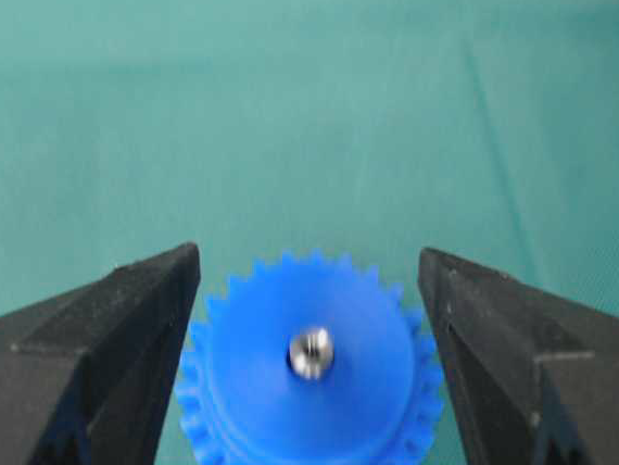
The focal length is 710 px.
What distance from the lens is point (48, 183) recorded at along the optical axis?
272 millimetres

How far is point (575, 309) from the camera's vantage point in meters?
0.114

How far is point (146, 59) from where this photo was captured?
300 mm

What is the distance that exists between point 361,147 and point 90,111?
111 millimetres

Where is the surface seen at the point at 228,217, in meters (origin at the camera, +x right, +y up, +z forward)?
(-0.030, 0.005, 0.265)

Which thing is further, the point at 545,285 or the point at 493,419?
the point at 545,285

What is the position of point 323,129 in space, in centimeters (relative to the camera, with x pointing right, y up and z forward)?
(0.5, 4.1, 28.3)

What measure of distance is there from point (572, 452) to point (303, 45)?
0.799ft

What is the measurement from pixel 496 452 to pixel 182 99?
8.31 inches

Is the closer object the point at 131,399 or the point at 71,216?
the point at 131,399

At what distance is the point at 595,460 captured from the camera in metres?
0.084

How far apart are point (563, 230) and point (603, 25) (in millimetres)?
107

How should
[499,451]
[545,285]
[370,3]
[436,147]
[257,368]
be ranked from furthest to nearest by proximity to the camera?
[370,3] > [436,147] > [545,285] > [257,368] > [499,451]

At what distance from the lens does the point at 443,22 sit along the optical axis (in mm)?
310

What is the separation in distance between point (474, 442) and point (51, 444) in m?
0.076

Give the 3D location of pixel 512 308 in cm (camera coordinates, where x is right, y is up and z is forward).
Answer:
(3.3, -1.2, 11.4)

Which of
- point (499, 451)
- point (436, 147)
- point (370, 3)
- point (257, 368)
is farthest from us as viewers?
point (370, 3)

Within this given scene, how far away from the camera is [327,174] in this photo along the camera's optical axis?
0.897 ft

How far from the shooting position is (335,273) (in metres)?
0.207

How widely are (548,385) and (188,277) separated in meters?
0.082

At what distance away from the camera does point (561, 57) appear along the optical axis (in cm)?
30.1

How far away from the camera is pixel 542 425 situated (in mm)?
97

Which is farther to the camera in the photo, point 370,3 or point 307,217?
point 370,3
